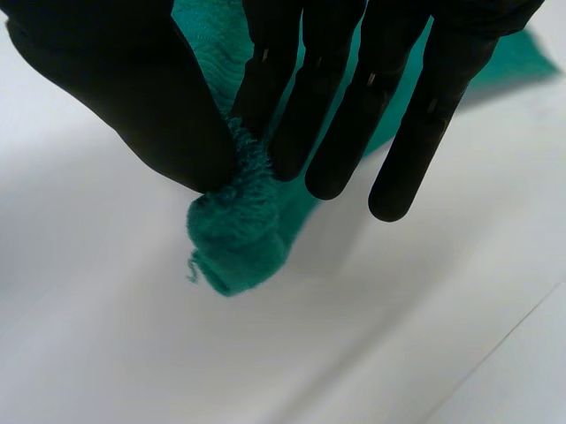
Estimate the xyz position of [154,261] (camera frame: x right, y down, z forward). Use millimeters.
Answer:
(-69, 29, 192)

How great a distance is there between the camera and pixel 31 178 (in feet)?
0.632

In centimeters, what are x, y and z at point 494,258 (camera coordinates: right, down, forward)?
(15.0, 3.5, 24.2)

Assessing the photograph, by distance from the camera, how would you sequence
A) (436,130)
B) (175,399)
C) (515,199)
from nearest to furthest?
(436,130) → (175,399) → (515,199)

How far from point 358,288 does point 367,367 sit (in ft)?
0.147

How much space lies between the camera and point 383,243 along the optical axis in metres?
0.224

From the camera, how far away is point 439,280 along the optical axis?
0.226 m

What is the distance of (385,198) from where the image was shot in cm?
12.3

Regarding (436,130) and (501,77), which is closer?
(436,130)

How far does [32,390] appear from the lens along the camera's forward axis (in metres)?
0.172

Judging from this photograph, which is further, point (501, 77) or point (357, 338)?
point (501, 77)

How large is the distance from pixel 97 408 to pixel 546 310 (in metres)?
0.288

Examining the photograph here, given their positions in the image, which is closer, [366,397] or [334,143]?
[334,143]

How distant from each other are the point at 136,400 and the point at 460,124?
0.285 meters

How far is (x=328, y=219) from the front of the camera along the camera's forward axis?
21.9cm

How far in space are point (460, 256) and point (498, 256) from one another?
3.2 cm

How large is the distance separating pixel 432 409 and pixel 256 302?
0.400 ft

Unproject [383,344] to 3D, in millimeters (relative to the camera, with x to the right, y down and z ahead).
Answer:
(62, 81, 206)

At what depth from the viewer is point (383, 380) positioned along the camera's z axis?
201 millimetres

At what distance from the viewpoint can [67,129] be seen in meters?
0.201

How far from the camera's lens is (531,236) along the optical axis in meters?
0.255

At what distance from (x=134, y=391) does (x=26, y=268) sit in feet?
0.282

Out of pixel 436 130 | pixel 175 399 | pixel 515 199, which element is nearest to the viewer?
pixel 436 130
